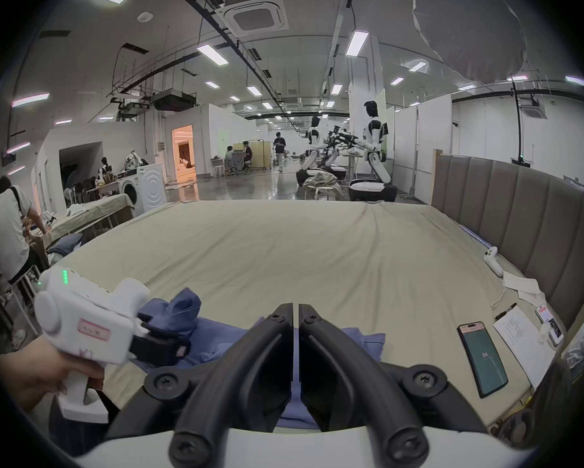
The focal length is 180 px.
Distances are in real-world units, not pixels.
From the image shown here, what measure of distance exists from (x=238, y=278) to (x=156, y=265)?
0.287 meters

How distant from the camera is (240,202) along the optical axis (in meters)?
1.111

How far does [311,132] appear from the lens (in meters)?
3.494

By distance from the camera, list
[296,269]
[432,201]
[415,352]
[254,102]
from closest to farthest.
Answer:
[415,352], [296,269], [432,201], [254,102]

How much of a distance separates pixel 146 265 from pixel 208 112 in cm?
779.8

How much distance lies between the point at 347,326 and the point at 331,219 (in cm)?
55.0

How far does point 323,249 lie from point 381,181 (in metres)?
2.461

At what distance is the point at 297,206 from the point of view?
99.2 centimetres

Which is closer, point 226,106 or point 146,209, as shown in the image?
point 146,209

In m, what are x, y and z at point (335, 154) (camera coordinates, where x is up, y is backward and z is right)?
(2.248, -4.774, 1.232)

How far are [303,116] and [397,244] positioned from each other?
27.304 feet

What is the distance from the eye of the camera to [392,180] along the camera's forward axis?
389.0 cm

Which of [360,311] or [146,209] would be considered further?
[146,209]

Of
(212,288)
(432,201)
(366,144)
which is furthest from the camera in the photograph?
(366,144)

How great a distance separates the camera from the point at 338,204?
1022 millimetres

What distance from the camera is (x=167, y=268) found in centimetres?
45.2

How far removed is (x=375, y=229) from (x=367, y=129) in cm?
221.6

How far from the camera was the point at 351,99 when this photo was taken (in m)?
4.955

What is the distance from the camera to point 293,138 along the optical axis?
7.202 m

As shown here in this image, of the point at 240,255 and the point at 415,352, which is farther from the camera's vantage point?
the point at 240,255

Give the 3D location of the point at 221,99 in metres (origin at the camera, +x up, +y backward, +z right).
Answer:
(6.302, -6.683, -3.320)

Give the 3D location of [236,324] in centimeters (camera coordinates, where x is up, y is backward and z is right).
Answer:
(-16.5, -30.2, -10.1)

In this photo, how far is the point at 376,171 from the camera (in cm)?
242.2
